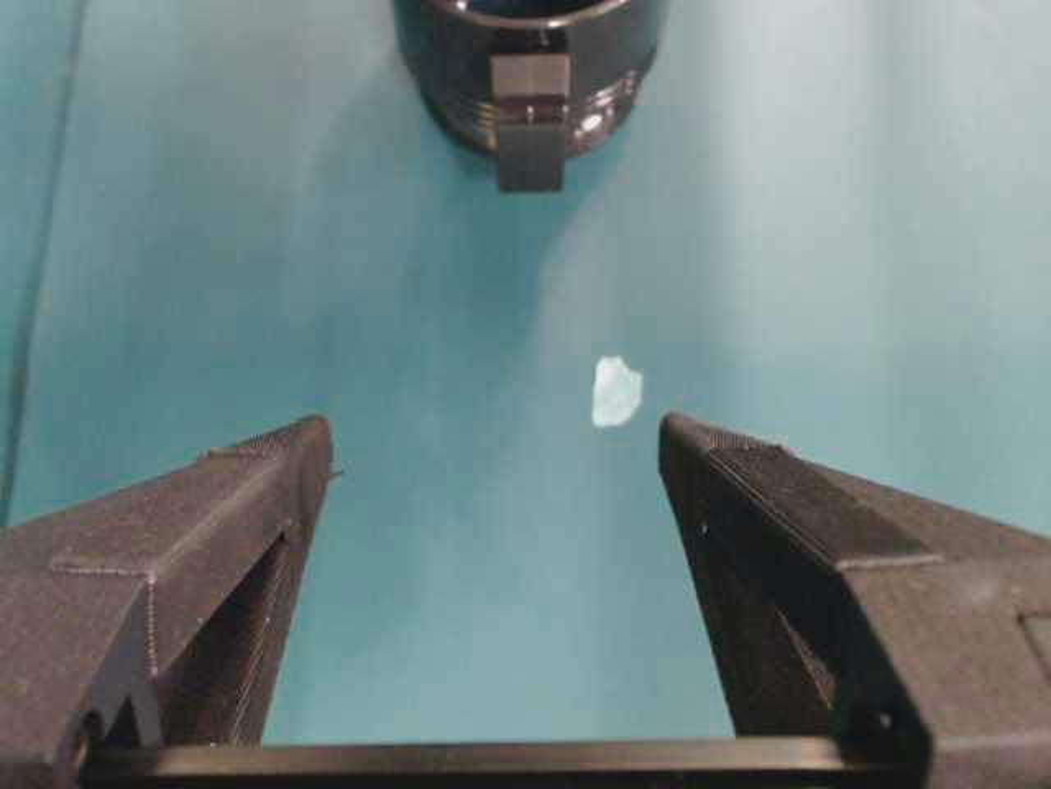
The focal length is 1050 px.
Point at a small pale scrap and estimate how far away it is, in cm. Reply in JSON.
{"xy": [614, 392], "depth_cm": 26.8}
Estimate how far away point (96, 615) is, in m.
0.081
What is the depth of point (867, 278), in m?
0.276
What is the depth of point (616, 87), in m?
0.258
